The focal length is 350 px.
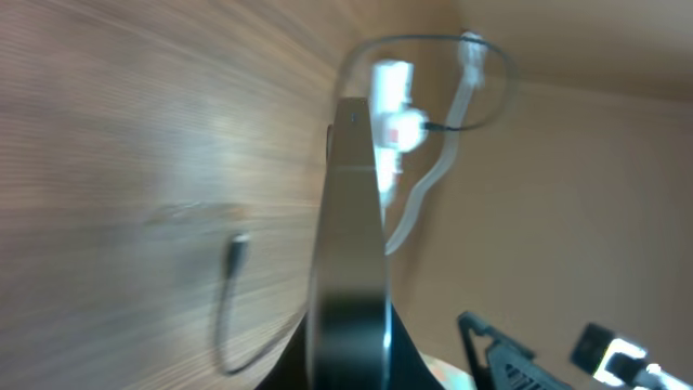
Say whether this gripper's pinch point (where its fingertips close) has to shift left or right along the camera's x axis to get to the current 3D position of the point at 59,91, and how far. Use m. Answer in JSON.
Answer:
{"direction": "left", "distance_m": 0.135}

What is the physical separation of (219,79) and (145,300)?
0.16 metres

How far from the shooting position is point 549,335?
86.0 centimetres

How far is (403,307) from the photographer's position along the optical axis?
1014 millimetres

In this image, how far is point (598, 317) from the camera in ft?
2.68

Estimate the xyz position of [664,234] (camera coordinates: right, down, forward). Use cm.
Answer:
(69.6, 8.4, 75.9)

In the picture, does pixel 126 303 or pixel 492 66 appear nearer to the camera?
pixel 126 303

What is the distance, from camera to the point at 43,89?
0.521 ft

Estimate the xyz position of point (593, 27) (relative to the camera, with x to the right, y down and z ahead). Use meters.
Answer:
(0.411, -0.280, 0.575)

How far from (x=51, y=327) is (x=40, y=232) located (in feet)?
0.19

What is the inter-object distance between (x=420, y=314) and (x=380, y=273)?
40.12 inches

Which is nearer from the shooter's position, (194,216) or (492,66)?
(194,216)

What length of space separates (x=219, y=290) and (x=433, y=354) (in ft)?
2.83

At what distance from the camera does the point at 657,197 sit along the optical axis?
76.1 centimetres

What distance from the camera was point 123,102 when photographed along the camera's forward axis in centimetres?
19.0

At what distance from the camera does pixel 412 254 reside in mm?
911

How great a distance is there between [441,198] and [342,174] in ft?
3.05

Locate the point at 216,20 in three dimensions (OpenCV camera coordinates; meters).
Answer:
(-0.084, -0.113, 0.224)

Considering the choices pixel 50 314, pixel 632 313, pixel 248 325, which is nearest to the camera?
pixel 50 314

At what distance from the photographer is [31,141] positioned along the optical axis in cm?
16.0

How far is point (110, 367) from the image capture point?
0.23 m

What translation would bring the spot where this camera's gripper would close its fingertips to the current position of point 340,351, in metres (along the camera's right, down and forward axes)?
(0.000, -0.009, -0.040)

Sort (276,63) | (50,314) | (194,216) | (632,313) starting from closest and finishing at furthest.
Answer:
1. (50,314)
2. (194,216)
3. (276,63)
4. (632,313)

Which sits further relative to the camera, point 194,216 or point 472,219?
point 472,219

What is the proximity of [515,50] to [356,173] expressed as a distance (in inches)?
31.73

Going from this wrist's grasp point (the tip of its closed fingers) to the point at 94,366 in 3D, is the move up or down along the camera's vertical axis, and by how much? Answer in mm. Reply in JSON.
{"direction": "down", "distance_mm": 75}

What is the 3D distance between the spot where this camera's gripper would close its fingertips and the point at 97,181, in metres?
0.17
